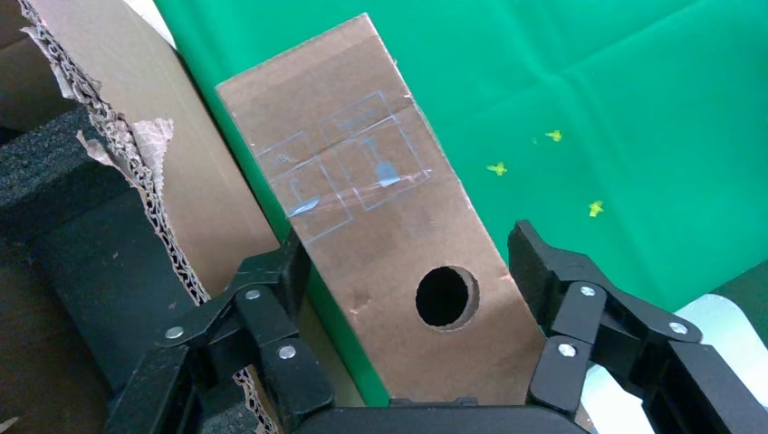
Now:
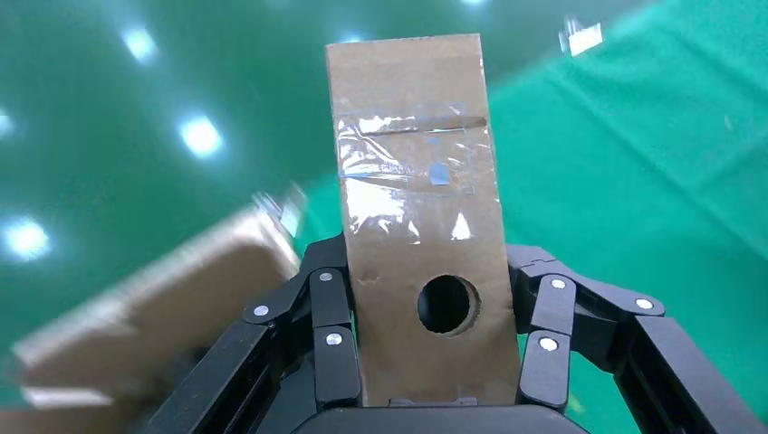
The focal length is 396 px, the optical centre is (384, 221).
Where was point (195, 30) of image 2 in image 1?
out of view
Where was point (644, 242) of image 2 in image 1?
[684, 40]
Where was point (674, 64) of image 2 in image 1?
out of view
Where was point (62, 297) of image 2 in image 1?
out of view
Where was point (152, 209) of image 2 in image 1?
out of view
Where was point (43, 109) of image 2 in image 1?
out of view
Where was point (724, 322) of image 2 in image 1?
[746, 162]
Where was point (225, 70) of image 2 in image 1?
out of view
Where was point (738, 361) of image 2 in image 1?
[743, 211]
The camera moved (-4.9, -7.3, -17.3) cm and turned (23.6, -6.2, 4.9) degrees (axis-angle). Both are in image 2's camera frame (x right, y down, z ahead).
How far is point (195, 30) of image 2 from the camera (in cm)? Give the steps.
Same point in image 1: out of view, so can't triangulate
Estimated depth ≈ 72.0 cm
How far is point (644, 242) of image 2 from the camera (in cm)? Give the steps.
Same point in image 1: (684, 40)
Lens distortion: small
With the camera's turn undone = (684, 40) rotated by (-23.6, 6.2, -4.9) degrees = (709, 182)
Disparity in x = 709 - 644 = 65 px
Pixels from centre = 709 - 384 = 325 px
Depth = (focal length · move right - pixels from centre · move ahead) / disparity = (396 · (-4.9) - 325 · (-17.3)) / 65 = (-1940.4 - (-5622.5)) / 65 = 3682.1 / 65 = 56.6 cm
